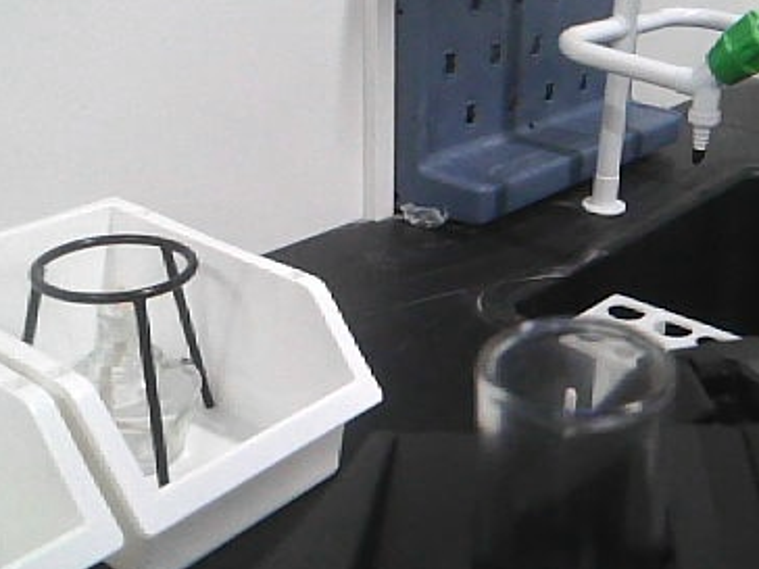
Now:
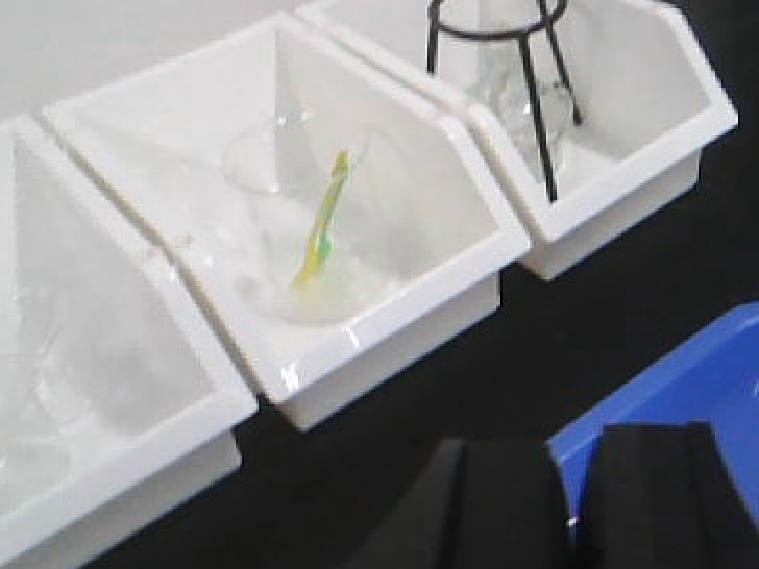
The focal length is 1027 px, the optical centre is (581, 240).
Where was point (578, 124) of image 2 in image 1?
[209, 406]
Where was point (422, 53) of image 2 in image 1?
[20, 319]
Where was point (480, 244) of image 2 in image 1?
[56, 542]
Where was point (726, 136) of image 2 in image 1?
[370, 414]
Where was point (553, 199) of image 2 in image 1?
[162, 486]
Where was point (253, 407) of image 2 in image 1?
out of view
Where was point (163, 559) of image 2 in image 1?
out of view
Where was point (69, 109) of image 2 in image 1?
out of view
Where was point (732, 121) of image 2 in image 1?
[377, 398]
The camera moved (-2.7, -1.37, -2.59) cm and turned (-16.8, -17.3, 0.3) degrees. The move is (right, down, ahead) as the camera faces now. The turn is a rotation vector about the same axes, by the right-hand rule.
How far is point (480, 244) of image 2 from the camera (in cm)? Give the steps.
In image 1: (56, 542)
Lens distortion: small
Corrected for the turn = (56, 542) rotated by (16.8, 17.3, -0.3) degrees = (418, 219)
Parallax in x = 418 - 480 = -62 px
Pixels from centre = 418 - 581 = -163 px
Depth = (focal length * move right - pixels from centre * move ahead) / parallax = (1027 * (-2.7) - (-163) * (-2.59)) / (-62) = (-2772.9 - 422.17) / (-62) = -3195.07 / (-62) = 51.5 cm
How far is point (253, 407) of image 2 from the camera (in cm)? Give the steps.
In image 1: out of view, so can't triangulate
Estimated depth: about 46.5 cm
